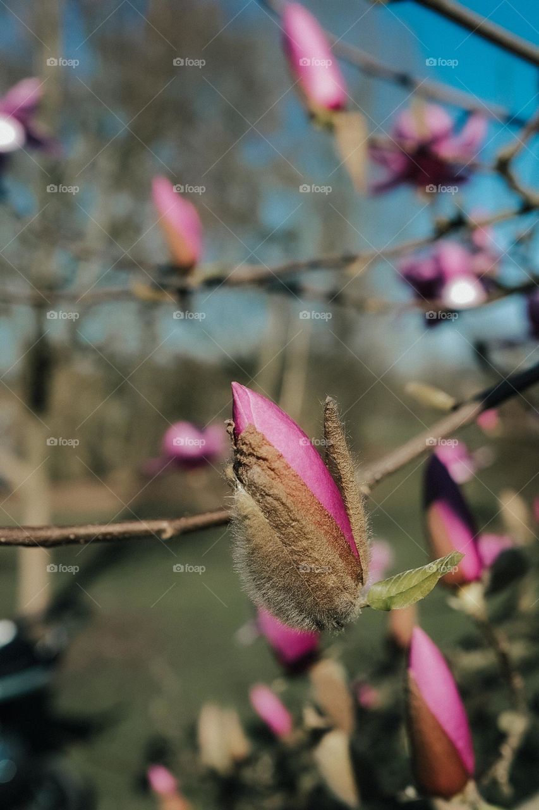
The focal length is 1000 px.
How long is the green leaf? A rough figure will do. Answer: Approximately 25 millimetres.
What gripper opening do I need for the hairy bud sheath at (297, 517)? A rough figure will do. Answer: Approximately 31 millimetres.
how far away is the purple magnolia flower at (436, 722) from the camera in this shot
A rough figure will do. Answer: Approximately 285 millimetres.
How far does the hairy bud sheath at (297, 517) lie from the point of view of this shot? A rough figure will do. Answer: Approximately 235 millimetres.
